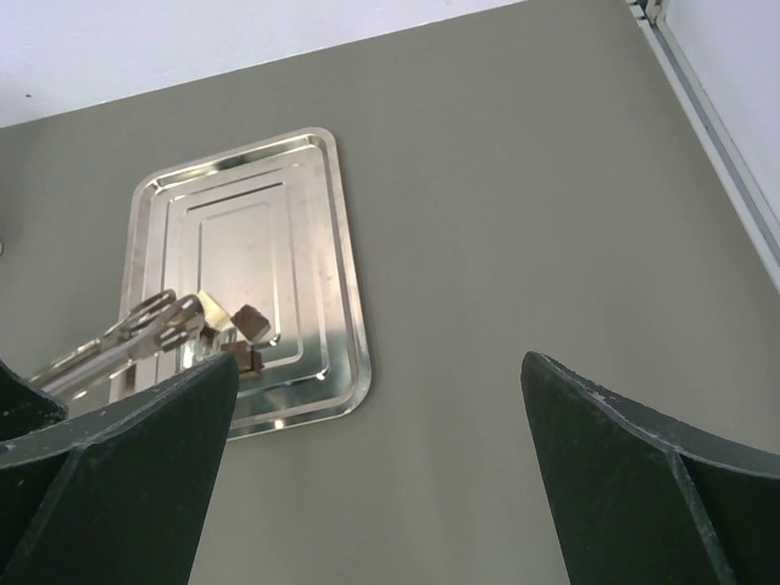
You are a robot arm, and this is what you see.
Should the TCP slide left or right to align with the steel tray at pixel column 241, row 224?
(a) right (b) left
b

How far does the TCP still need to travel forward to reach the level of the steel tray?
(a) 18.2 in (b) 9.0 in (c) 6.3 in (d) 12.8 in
d

